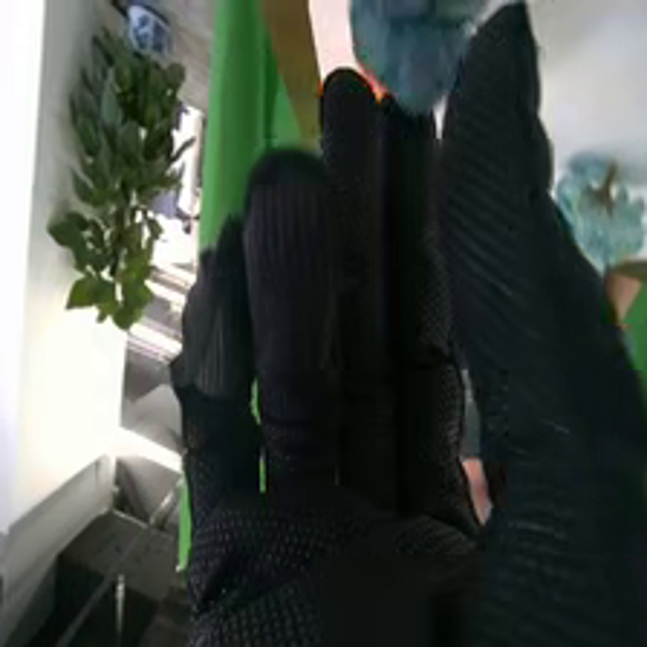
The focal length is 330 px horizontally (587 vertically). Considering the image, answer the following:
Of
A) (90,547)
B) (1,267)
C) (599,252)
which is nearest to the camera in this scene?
(599,252)

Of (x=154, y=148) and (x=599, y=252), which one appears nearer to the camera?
(x=599, y=252)

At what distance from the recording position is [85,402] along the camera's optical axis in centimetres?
232.8

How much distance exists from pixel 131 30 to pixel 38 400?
1.418 metres

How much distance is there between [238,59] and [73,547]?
2.487 m

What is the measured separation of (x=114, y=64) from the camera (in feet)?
6.558

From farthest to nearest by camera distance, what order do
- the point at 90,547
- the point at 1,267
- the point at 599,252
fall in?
the point at 90,547 > the point at 1,267 > the point at 599,252

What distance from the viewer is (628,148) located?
147mm

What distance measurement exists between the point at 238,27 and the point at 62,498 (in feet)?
7.549

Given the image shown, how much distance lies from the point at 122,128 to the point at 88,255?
50.2cm

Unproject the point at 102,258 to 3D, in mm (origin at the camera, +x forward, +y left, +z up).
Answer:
(2097, 1451, 229)

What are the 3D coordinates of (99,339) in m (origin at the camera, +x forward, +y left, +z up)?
(2.358, 1.653, -0.074)

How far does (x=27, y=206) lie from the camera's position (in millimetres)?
1767

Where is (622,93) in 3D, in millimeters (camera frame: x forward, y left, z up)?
(121, -110, 48)

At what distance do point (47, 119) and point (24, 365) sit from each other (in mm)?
806

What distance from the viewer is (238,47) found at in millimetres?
1149

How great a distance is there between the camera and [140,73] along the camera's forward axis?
210.4 cm

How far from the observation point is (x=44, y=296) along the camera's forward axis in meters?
1.925

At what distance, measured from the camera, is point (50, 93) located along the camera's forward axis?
5.835ft

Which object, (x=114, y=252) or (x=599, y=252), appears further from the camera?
(x=114, y=252)

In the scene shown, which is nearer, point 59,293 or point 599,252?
point 599,252

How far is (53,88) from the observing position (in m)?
1.790

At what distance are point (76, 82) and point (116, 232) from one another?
529 millimetres
